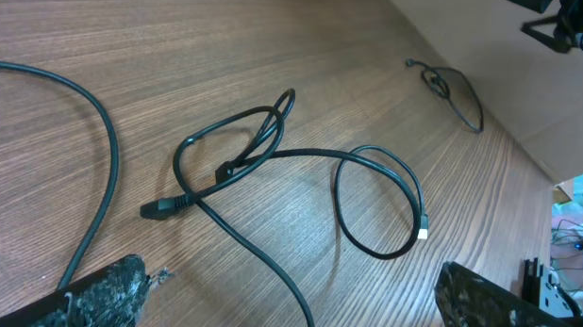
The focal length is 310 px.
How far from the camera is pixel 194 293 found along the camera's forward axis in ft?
0.785

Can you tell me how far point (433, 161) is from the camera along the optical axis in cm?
51.6

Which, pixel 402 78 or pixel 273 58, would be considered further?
pixel 402 78

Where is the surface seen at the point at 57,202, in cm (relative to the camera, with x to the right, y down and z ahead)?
(-17.3, 2.9, 22.5)

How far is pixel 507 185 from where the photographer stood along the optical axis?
2.022 ft

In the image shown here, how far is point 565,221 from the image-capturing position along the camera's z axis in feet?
6.790

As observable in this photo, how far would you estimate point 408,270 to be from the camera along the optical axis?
1.192 feet

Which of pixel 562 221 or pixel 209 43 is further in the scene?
pixel 562 221

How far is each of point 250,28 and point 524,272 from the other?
1.902 feet

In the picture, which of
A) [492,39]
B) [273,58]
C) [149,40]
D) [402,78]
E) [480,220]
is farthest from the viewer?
[492,39]

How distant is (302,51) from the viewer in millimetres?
484

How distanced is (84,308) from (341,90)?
459 mm

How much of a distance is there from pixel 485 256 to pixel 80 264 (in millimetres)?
510

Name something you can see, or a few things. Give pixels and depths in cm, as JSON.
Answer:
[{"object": "knot", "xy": [225, 169], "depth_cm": 28.4}, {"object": "black plug", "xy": [156, 211], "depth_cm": 24.2}]

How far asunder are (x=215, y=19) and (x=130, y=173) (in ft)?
0.856

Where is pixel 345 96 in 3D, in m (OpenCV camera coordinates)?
(0.085, -0.105, 0.481)

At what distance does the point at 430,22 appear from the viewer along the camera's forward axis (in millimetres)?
799

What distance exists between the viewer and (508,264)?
1.562 ft
